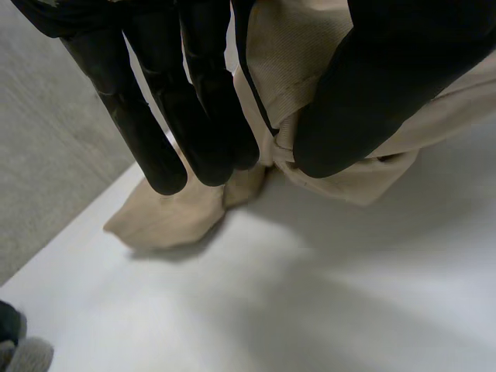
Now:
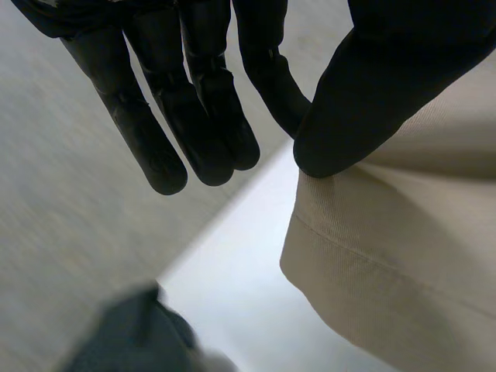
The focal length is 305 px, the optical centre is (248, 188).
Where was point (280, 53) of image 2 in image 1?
hidden
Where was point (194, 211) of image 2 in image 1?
[58, 193]
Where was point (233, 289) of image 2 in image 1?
[77, 269]
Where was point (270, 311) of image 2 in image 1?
[100, 285]
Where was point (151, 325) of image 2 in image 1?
out of view
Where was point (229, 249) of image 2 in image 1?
[87, 230]
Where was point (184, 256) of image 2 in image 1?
[44, 242]
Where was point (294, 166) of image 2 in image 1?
hidden
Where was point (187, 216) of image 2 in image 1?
[49, 198]
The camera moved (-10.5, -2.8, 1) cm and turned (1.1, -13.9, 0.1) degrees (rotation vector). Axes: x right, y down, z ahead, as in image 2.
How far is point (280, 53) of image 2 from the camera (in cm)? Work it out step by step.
Match in image 1: hidden, so can't triangulate
Estimated depth ≈ 72.6 cm
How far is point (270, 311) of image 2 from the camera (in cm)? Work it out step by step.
Match in image 1: (100, 285)
Lens distortion: small
Without the rotation = (100, 285) rotated by (-1.1, 13.9, -0.1) degrees = (183, 284)
Shift in x = 183 − 270 = -87 px
Pixels from centre = 183 − 248 = -65 px
Depth = (focal length × move right − pixels from centre × move ahead) ÷ shift = (305 × (-10.5) − (-65) × 1) ÷ (-87) = (-3202.5 − (-65)) ÷ (-87) = -3137.5 ÷ (-87) = 36.1 cm
